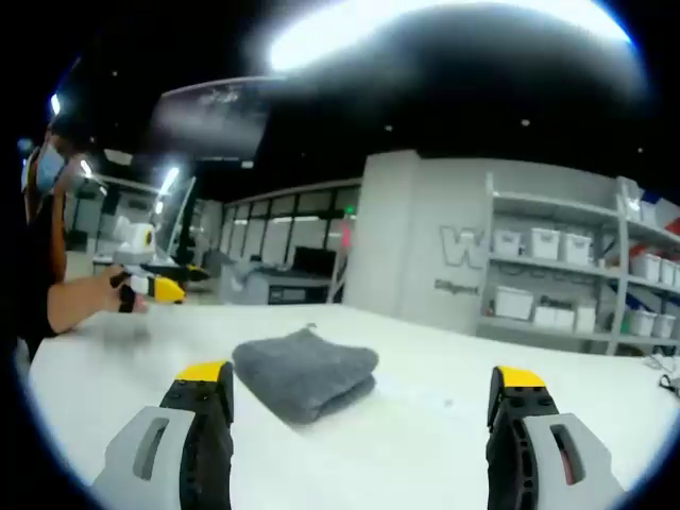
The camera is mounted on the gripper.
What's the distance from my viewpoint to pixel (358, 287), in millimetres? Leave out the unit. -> 2957
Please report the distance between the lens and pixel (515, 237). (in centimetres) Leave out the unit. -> 176.1
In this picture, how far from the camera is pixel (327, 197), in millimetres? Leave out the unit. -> 4259
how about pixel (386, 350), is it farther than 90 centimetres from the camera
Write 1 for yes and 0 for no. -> 0
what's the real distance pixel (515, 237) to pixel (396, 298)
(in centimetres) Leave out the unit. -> 158.0
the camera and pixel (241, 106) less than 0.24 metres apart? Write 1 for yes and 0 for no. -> 0
